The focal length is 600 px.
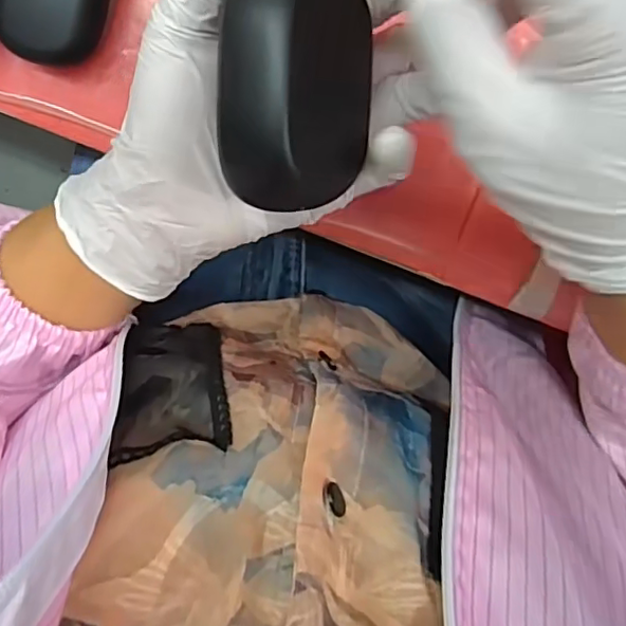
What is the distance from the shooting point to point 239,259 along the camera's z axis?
1.296 ft

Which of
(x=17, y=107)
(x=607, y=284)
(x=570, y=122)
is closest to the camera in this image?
(x=570, y=122)

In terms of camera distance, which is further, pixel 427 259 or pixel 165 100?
pixel 427 259

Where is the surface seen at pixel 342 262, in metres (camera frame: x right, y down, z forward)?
(0.020, -0.044, 0.462)

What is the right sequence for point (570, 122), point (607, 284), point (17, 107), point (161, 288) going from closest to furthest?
1. point (570, 122)
2. point (607, 284)
3. point (161, 288)
4. point (17, 107)

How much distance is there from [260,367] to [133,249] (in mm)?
70

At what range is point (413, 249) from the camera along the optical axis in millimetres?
334

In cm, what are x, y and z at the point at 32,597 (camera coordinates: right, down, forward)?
(-6.6, 6.3, 15.2)

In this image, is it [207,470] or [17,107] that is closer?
[207,470]

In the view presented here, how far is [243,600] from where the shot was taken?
0.20m

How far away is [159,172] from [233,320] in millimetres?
124

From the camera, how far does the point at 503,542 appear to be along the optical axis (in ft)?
0.77

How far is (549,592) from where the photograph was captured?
0.731 ft

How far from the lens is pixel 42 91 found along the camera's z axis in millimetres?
298

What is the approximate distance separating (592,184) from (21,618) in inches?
6.76

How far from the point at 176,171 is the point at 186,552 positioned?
0.12 meters

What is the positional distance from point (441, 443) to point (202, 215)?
13.3 cm

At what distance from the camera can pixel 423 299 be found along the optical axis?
1.496 feet

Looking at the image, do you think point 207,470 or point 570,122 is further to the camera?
point 207,470

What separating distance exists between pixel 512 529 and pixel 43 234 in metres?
0.21

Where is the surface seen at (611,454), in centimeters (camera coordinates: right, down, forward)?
(12.2, 5.2, 28.2)

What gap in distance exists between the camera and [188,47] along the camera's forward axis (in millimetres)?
188

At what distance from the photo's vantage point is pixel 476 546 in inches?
9.19
